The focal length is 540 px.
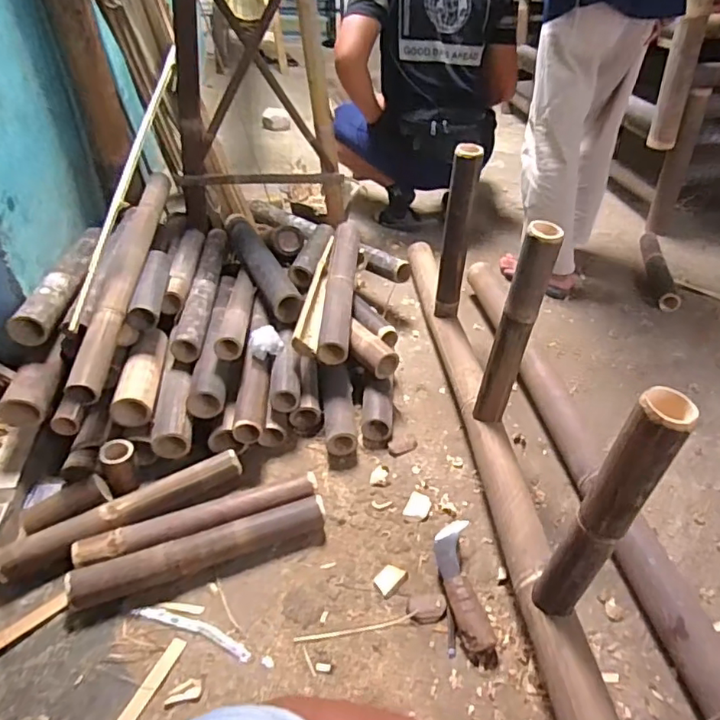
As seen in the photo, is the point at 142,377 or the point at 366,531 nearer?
the point at 366,531

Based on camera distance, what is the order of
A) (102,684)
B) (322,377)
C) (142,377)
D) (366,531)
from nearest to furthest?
(102,684) → (366,531) → (142,377) → (322,377)

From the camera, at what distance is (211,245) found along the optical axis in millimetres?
1510

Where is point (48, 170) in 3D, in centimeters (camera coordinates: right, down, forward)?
(-67.4, -41.8, 129.2)

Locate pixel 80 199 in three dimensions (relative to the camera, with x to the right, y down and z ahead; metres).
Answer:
(-0.677, -0.396, 1.438)

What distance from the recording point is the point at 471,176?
1.140 meters

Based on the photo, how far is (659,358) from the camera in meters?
1.320

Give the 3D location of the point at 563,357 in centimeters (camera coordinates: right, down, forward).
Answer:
(53.7, -0.7, 136.0)

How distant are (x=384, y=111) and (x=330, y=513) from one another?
123.1 cm

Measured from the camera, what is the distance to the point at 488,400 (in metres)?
1.015

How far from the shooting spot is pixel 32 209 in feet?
3.986

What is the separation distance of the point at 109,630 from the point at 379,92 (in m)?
1.580

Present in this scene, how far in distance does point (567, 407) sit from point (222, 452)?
703 mm

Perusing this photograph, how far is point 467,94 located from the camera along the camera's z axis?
5.306ft

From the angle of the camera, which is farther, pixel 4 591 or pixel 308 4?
pixel 308 4

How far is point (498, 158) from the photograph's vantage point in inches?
97.57

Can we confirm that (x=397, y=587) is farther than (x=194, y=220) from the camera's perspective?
No

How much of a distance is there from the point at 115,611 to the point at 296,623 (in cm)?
28.1

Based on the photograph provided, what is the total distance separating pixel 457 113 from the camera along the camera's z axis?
1.611 metres

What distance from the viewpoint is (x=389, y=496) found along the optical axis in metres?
1.042

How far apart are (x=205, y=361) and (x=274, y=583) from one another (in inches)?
18.88

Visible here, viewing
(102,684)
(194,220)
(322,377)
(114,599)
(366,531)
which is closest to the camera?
(102,684)

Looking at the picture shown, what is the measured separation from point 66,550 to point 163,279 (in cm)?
57.9
